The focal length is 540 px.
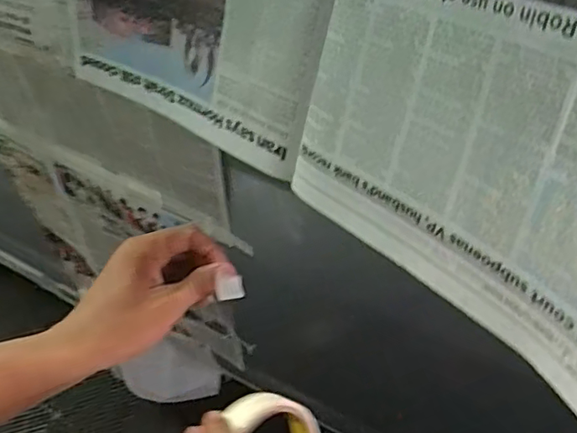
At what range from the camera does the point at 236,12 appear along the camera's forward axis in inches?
18.31

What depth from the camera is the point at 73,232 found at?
1.02 meters

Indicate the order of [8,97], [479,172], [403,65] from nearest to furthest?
[479,172] → [403,65] → [8,97]

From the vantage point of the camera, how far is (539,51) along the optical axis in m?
0.26

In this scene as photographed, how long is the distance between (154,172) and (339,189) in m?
0.40

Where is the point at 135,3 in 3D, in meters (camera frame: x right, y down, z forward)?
(-0.152, -0.211, 0.536)

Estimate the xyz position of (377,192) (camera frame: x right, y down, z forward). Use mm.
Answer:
(63, -17, 380)

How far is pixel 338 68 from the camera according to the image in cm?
39.1

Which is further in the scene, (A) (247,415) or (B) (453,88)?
(A) (247,415)

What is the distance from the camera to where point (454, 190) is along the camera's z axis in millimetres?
329

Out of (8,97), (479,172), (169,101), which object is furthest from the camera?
(8,97)

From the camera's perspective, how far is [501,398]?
43.69 inches

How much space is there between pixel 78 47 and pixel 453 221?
1.528 ft

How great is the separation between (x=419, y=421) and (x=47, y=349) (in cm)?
96.1

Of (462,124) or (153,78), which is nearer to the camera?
(462,124)

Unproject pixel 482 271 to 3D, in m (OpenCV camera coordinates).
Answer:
(0.116, 0.033, 0.322)

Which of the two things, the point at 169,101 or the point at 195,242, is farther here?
the point at 169,101

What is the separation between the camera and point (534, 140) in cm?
27.6

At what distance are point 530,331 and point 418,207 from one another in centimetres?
10.0

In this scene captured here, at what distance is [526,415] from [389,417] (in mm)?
280

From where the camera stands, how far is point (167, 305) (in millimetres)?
414

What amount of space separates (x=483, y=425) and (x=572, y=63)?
3.372 ft

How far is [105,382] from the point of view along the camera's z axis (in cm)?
151.9
